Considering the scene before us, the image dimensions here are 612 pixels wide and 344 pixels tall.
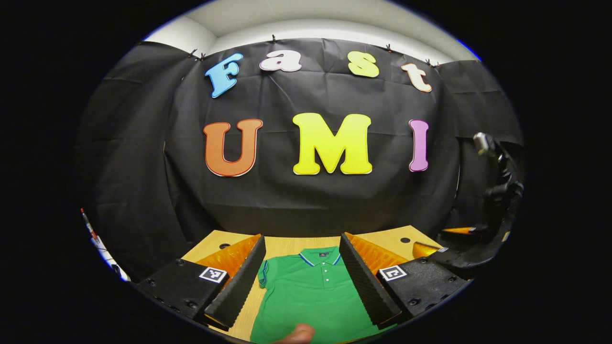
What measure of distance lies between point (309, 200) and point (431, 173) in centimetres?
69.9

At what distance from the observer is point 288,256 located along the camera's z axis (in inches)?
20.27

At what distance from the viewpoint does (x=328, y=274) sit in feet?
1.339

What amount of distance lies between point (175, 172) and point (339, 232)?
2.978 feet

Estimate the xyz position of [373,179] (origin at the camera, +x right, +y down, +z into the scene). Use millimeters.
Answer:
(312, 22, 655)

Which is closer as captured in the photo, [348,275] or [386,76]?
[348,275]

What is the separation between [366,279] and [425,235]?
790 millimetres

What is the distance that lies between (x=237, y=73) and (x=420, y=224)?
1431mm

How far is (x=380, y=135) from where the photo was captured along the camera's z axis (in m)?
0.640

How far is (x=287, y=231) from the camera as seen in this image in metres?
0.670

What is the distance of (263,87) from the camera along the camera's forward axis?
24.56 inches

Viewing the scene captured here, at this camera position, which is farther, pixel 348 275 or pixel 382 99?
pixel 382 99

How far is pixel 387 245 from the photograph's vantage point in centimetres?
53.2

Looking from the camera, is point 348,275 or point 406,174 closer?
point 348,275

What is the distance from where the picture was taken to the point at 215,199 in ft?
2.128

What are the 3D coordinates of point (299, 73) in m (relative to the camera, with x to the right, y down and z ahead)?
(-0.031, -0.578, 0.604)

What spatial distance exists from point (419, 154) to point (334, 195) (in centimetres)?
50.0

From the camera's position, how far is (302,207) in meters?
0.660

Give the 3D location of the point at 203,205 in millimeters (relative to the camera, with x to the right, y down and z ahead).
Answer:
(-519, 172, 646)

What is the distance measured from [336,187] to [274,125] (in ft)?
1.370

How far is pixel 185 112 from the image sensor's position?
570 mm
